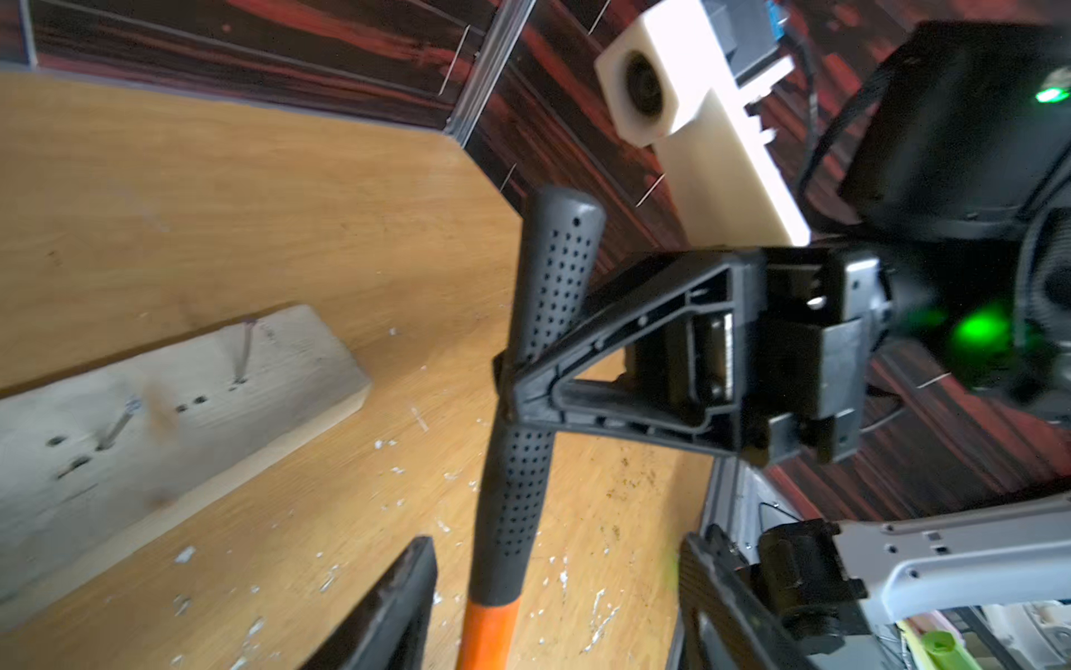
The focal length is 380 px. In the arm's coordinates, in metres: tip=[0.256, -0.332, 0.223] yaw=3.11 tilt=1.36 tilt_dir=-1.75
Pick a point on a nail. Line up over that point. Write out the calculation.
Nail: pixel (131, 408)
Spot straight below the gripper: below the image
Error right in the image ≈ -0.147 m
Error up in the image ≈ 0.084 m
Image right, in the arm's axes = (cos(yaw), sin(yaw)) = (cos(3.11), sin(3.11)) = (-1.000, 0.032)
Image up, in the arm's axes = (-sin(yaw), cos(yaw)) = (-0.032, -1.000)
Move = error right * image right + error up * image up = -0.147 * (-1.000, 0.032) + 0.084 * (-0.032, -1.000) = (0.144, -0.089) m
Goal = tip + move = (0.256, -0.332) + (0.144, -0.089) = (0.400, -0.421) m
Distance to move = sqrt(0.144^2 + (-0.089)^2) = 0.169 m
Lined up to begin with (within 0.02 m)? 0.169 >= 0.02, so no
